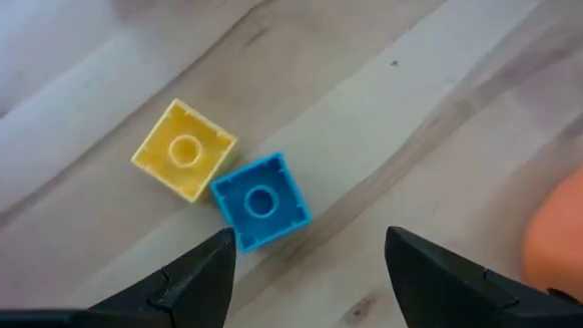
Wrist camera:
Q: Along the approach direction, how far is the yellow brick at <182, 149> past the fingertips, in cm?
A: 4 cm
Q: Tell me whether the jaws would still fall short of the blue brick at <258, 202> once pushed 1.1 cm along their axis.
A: yes
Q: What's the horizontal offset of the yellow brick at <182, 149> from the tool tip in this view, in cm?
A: left 5 cm
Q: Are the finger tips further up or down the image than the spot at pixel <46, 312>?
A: up
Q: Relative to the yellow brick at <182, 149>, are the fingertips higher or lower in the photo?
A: lower
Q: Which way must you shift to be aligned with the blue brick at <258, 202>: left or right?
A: left
